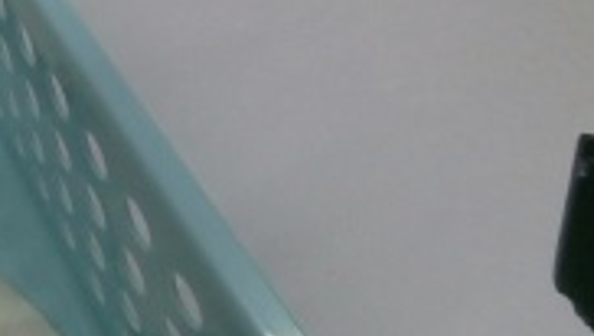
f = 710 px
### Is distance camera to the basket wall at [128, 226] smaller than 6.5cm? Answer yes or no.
no

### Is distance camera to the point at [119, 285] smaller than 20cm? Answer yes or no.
yes

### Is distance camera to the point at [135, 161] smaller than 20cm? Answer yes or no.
yes

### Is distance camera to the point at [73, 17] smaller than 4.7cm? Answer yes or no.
no

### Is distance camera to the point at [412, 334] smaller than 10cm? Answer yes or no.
no

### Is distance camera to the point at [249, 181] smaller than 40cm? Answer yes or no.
yes

